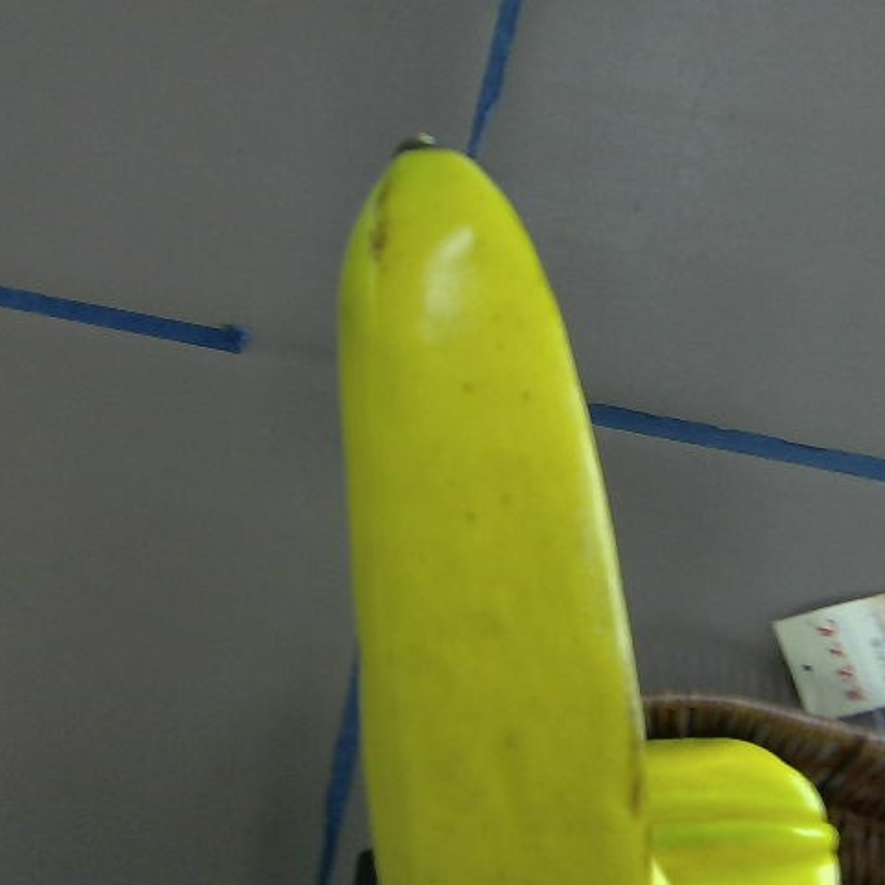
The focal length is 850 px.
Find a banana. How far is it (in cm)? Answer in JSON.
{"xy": [502, 732], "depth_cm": 11.5}
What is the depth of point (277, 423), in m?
0.402
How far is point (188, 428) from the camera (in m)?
0.406
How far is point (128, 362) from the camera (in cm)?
41.4
